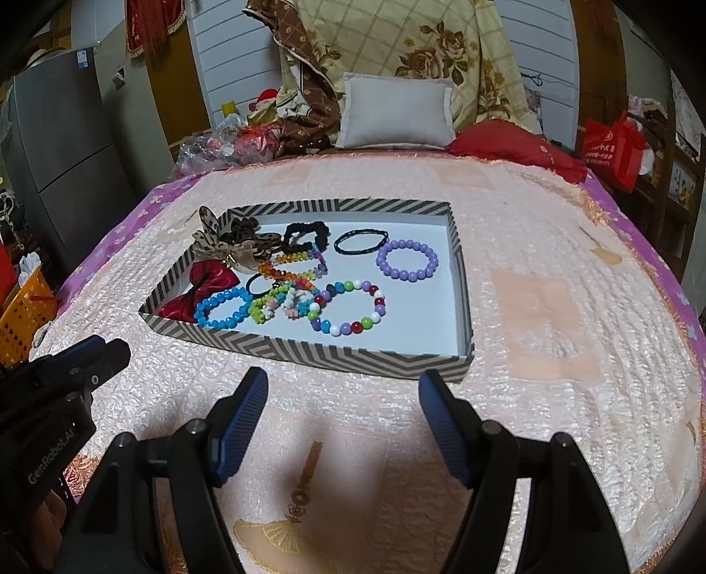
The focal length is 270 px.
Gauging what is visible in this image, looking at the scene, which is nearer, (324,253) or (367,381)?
(367,381)

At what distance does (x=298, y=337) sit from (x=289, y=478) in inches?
4.74

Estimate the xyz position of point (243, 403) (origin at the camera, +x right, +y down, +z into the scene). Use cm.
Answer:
(-3.5, 3.7, 8.8)

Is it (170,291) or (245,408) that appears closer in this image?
(245,408)

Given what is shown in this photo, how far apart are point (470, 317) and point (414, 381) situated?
0.063m

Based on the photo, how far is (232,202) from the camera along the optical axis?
510mm

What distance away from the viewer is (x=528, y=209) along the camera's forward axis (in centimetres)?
35.1

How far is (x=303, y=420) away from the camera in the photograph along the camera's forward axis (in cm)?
18.2

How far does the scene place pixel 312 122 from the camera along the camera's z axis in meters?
0.786

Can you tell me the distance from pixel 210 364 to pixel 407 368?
6.91 inches

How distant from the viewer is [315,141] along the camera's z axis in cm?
82.0

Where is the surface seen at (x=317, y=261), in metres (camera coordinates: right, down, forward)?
(-0.026, -0.047, 0.309)

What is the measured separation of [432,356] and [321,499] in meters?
0.119

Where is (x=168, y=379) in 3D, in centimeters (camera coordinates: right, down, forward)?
(-16.9, 7.6, 21.9)

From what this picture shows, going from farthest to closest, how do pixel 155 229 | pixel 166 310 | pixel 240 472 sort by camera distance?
pixel 155 229 → pixel 166 310 → pixel 240 472

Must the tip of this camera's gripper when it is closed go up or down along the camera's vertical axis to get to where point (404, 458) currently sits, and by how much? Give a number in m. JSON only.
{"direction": "down", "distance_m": 0.066}

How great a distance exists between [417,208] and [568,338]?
23.4 centimetres

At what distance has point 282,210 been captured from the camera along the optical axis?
1.208 ft

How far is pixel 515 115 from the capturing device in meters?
0.652

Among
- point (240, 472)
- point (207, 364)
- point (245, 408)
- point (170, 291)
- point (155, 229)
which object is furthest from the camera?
point (155, 229)

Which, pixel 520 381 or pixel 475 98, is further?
pixel 475 98

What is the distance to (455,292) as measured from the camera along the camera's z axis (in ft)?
0.782

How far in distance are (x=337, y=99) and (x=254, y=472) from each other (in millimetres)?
1111

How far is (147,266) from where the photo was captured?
1.268 ft

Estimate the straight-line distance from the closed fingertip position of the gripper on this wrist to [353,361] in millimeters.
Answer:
59

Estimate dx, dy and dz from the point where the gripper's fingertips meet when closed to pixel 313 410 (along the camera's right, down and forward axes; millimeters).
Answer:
(-21, 43, 58)

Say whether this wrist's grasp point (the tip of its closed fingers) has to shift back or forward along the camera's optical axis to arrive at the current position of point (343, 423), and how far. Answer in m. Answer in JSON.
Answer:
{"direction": "forward", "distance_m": 0.048}
